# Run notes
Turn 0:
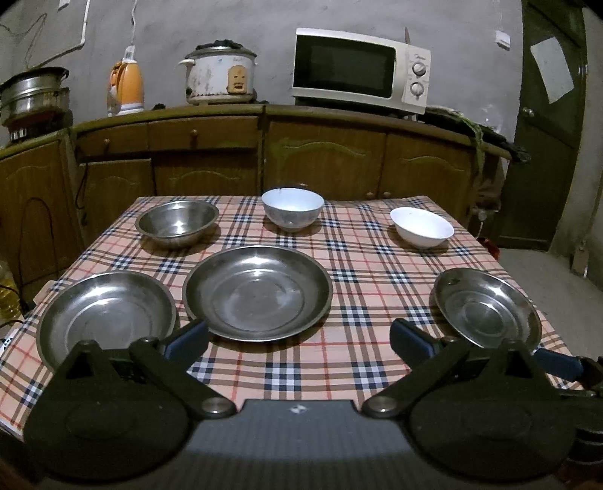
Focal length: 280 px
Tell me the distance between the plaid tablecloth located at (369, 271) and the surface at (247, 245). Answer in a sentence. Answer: The actual distance between the plaid tablecloth located at (369, 271) and the surface at (247, 245) is close to 22.4 centimetres.
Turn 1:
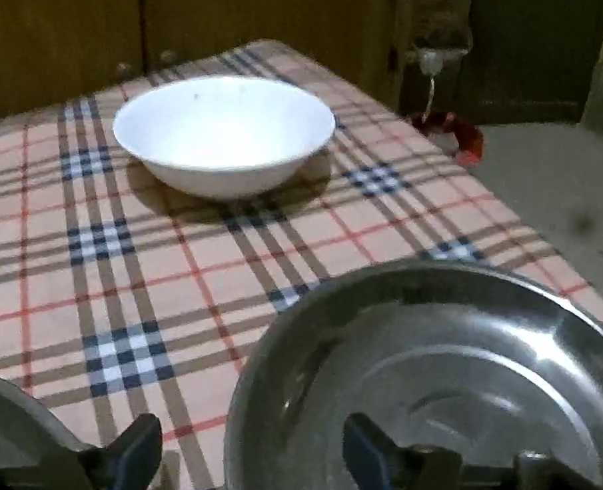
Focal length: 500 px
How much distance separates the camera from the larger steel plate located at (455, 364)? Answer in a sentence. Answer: The camera is separated from the larger steel plate located at (455, 364) by 23.4 centimetres.
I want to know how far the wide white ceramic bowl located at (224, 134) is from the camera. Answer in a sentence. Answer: In this image, the depth of the wide white ceramic bowl located at (224, 134) is roughly 39.3 centimetres.
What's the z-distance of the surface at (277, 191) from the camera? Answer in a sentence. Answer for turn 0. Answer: Seen from the camera, the surface at (277, 191) lies at a depth of 63.3 centimetres.
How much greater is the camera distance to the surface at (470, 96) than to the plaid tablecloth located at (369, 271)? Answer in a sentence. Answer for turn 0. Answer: From the camera, the surface at (470, 96) is more distant than the plaid tablecloth located at (369, 271) by 61.6 centimetres.
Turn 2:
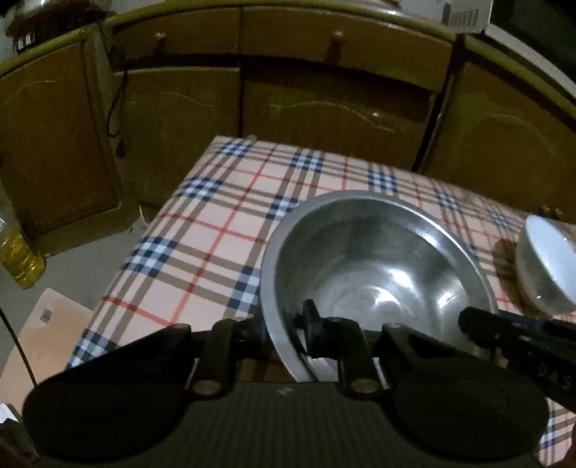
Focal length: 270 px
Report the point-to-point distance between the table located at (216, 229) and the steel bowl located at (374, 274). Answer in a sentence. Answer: The distance from the table located at (216, 229) to the steel bowl located at (374, 274) is 14.6 centimetres.
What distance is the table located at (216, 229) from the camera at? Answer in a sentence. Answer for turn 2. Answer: The picture puts the table located at (216, 229) at a depth of 24.5 centimetres.
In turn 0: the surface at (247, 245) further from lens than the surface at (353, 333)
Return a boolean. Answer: True
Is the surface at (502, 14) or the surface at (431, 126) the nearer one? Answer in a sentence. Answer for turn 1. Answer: Between the surface at (431, 126) and the surface at (502, 14), the nearer to the camera turns out to be the surface at (431, 126).
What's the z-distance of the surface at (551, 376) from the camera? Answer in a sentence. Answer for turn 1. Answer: The camera is separated from the surface at (551, 376) by 22.7 centimetres.
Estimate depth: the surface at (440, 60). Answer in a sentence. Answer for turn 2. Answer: Seen from the camera, the surface at (440, 60) lies at a depth of 32.5 centimetres.
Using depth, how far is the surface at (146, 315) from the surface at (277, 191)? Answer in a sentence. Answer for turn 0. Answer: The distance of the surface at (146, 315) from the surface at (277, 191) is about 40.1 centimetres.
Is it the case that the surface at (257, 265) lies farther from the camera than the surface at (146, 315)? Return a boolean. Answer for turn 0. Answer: True
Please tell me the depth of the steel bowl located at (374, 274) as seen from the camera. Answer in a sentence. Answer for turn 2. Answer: Along the camera's viewing axis, the steel bowl located at (374, 274) is 20.9 centimetres out.
